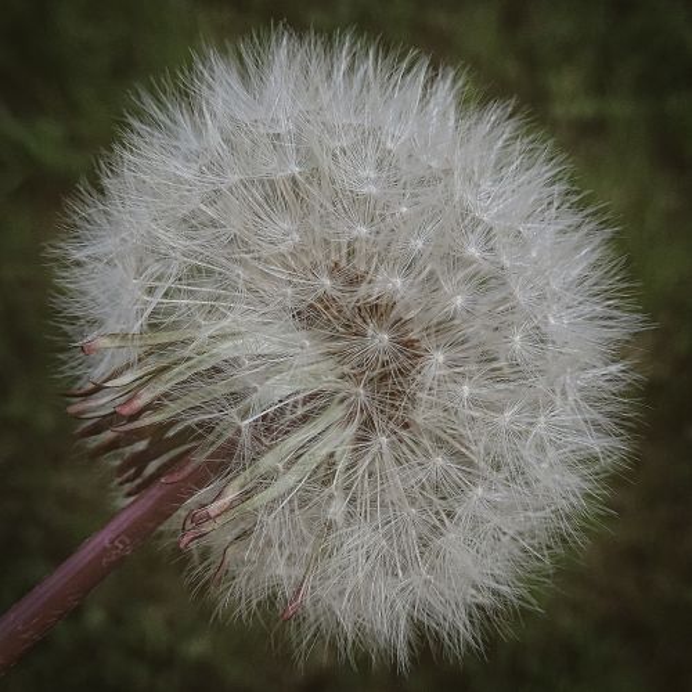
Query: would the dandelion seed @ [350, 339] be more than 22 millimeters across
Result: Yep.
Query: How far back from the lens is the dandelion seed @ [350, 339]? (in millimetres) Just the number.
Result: 95
